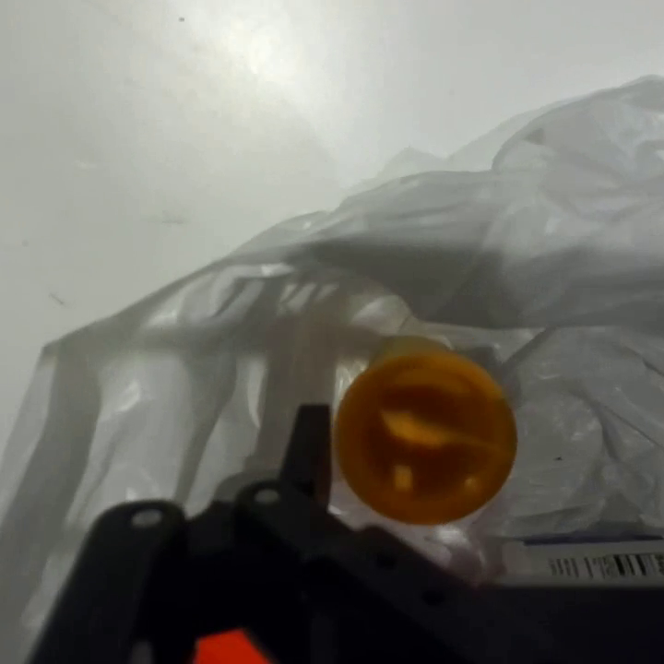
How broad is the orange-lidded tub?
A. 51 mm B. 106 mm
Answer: A
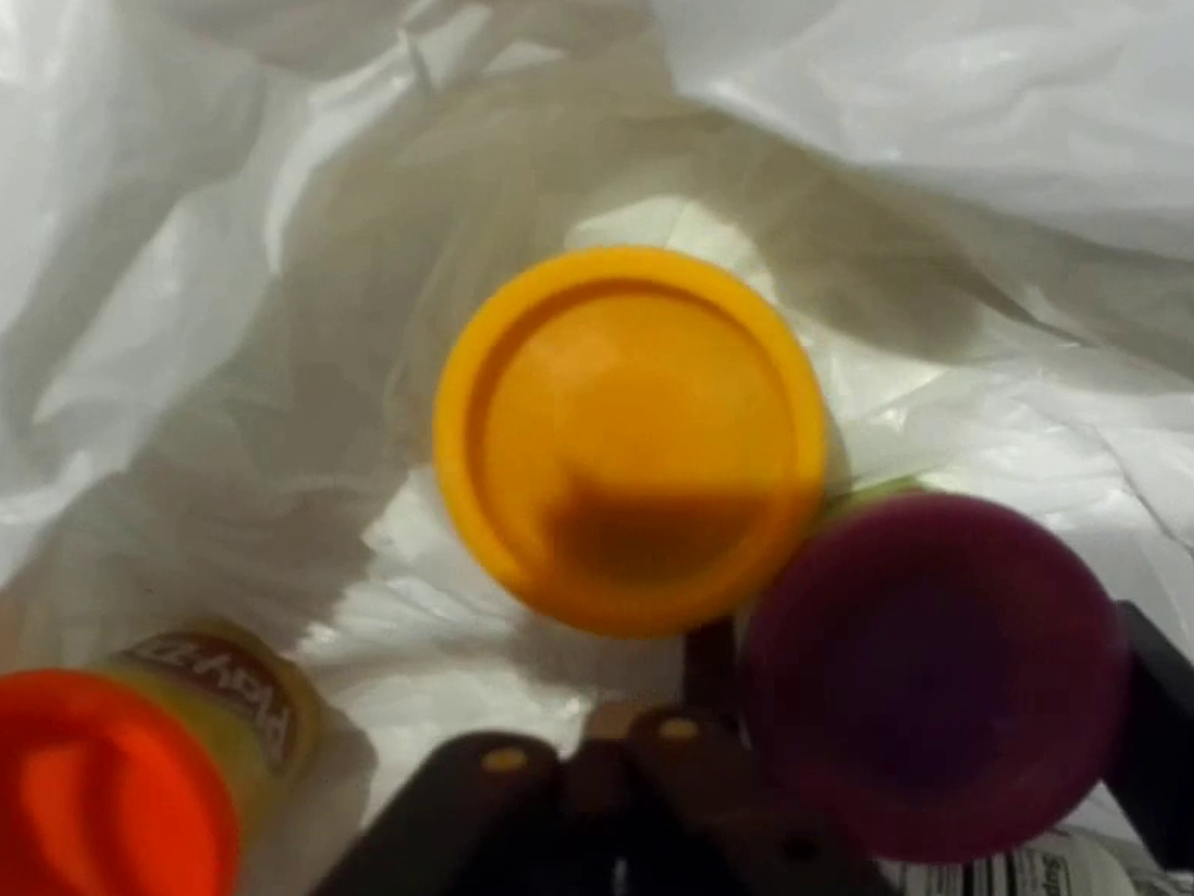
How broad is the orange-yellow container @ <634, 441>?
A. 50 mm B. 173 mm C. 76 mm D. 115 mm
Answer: A
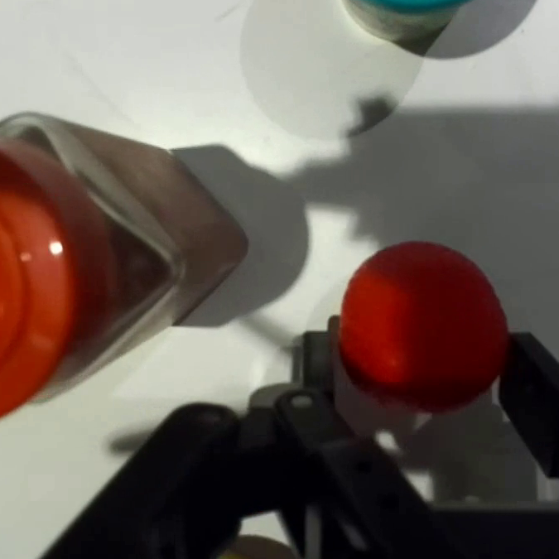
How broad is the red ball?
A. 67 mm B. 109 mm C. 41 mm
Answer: C
